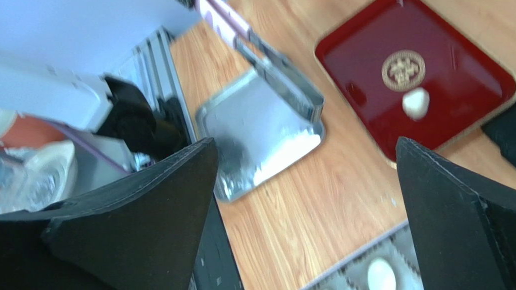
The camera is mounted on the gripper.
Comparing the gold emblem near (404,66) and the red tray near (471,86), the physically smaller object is the gold emblem.
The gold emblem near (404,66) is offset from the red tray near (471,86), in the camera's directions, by 6.4 centimeters left, 3.0 centimeters up and 4.9 centimeters forward.
